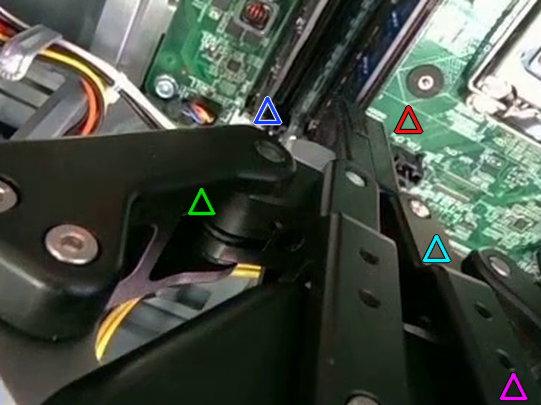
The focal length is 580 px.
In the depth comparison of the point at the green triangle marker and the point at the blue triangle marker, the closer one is the point at the green triangle marker.
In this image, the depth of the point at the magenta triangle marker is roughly 8 cm.
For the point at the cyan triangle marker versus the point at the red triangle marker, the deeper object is the point at the red triangle marker.
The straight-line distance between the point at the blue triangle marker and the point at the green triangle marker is 8 cm.
